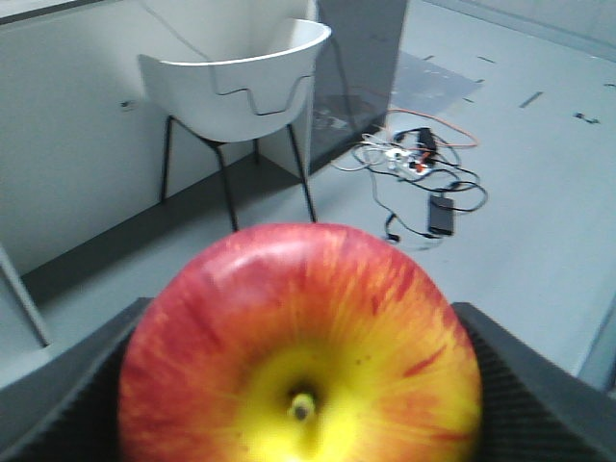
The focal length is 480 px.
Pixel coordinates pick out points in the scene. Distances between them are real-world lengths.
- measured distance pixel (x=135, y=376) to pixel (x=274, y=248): 3 centimetres
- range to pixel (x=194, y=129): 146 centimetres
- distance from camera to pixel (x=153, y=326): 9 centimetres
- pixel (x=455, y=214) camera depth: 197 centimetres
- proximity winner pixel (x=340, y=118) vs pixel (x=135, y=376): Pixel (x=135, y=376)
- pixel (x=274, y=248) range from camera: 9 centimetres
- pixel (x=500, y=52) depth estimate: 318 centimetres
